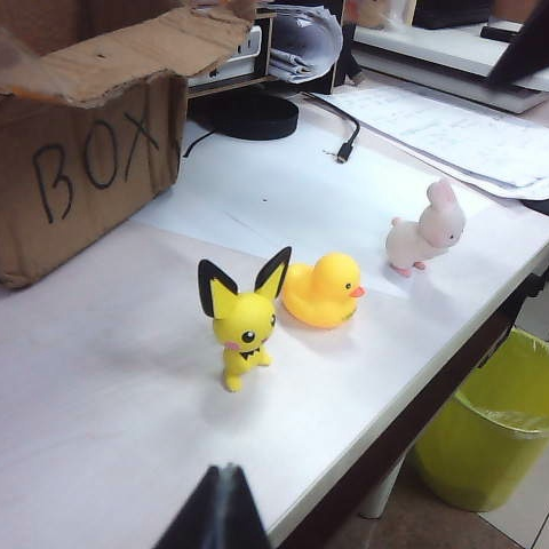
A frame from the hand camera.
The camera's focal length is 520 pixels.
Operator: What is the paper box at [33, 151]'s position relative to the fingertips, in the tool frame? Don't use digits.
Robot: five inches left; zero inches up; eight inches forward
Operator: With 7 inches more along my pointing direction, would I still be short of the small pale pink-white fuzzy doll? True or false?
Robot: true
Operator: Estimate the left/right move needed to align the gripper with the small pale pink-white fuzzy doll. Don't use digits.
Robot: four inches right
